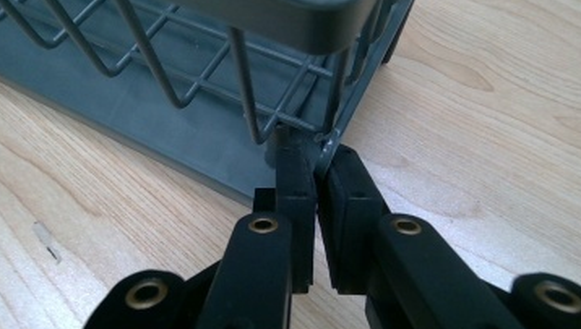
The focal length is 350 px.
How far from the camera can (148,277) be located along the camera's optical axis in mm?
59

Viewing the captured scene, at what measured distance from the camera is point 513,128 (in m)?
0.155

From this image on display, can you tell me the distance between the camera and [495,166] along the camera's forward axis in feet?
0.487

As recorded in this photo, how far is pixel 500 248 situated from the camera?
0.135 m

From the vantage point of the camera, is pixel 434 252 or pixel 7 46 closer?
pixel 434 252

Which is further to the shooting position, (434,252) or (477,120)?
(477,120)

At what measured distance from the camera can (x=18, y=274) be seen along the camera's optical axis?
0.133 m

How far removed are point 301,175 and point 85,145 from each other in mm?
118

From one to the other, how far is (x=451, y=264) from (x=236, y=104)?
3.78 inches

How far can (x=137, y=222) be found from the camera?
5.54 inches

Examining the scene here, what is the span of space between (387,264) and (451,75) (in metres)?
0.131

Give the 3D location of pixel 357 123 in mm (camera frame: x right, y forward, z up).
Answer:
(30, 157, 18)

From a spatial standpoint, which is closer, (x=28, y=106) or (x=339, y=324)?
(x=339, y=324)

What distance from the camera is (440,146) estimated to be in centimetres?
15.2

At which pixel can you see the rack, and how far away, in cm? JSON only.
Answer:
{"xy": [184, 138], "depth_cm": 13.1}

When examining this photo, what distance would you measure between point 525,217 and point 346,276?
0.100m

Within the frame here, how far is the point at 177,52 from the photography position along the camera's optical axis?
14.6 cm

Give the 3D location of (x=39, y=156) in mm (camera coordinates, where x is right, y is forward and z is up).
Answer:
(-112, 154, 4)
